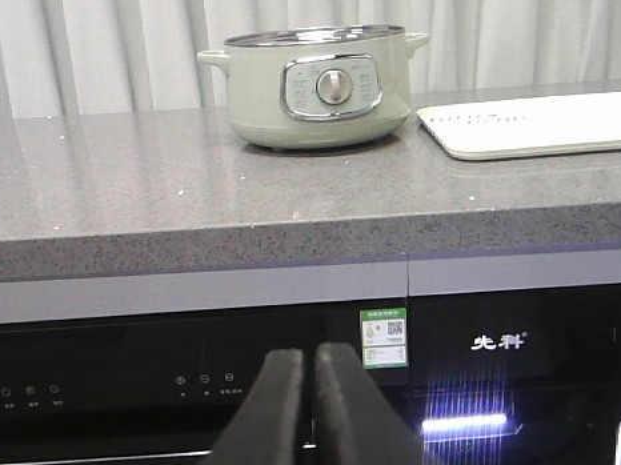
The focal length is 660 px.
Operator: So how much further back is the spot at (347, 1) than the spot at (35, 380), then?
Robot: About 0.494 m.
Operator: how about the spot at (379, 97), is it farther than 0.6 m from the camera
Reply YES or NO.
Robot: YES.
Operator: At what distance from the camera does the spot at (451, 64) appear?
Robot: About 1.171 m.
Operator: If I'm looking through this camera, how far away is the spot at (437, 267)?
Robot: About 0.604 m.
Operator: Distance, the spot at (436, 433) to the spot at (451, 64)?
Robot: About 0.707 m.
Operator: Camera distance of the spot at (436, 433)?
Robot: About 0.693 m.
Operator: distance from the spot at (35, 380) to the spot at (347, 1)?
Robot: About 0.814 m.
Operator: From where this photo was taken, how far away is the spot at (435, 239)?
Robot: About 0.587 m.
